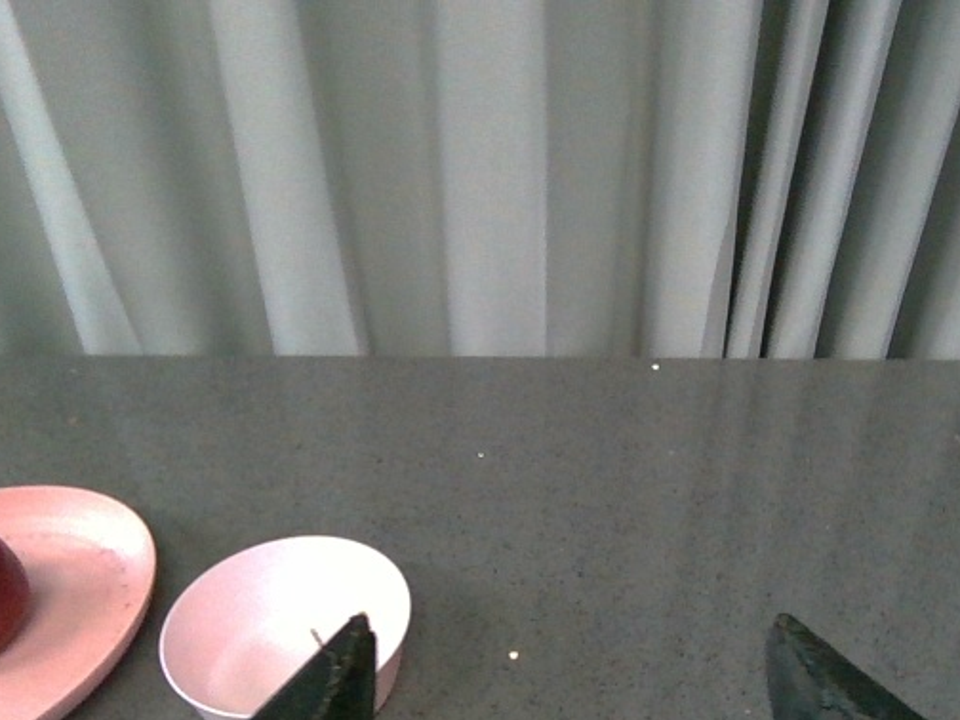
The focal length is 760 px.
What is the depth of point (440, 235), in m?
0.68
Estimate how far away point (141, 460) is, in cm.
57.4
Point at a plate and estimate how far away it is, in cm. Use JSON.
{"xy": [82, 543], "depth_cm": 48.0}
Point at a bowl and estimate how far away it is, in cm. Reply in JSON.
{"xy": [248, 623], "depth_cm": 41.3}
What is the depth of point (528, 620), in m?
0.43
